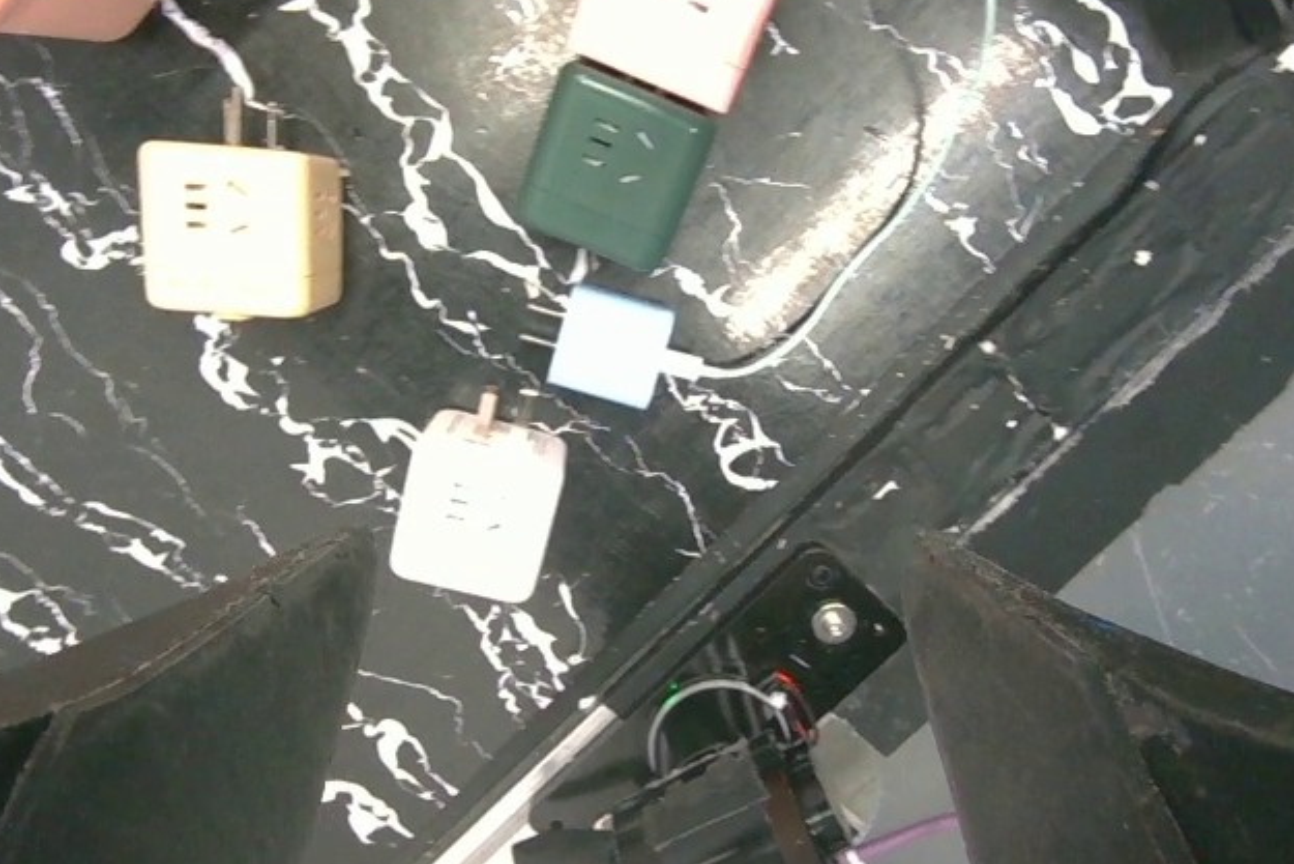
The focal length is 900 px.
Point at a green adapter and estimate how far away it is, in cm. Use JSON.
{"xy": [618, 158], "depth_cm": 30.5}
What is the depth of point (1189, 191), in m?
0.383
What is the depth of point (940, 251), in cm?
38.2
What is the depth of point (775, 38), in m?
0.355
